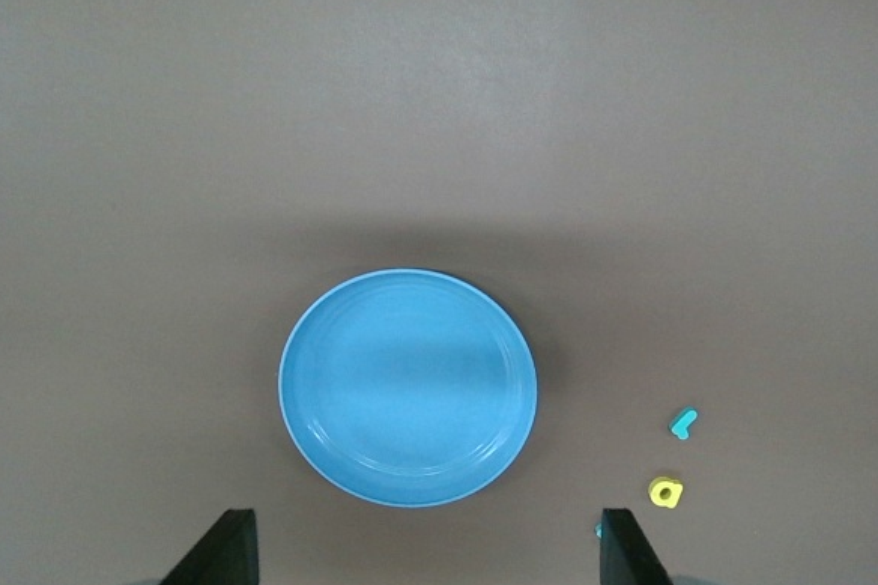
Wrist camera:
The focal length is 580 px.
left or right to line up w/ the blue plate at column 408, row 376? left
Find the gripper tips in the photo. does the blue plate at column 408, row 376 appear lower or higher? higher
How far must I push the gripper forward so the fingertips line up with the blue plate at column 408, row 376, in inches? roughly 11.9 inches
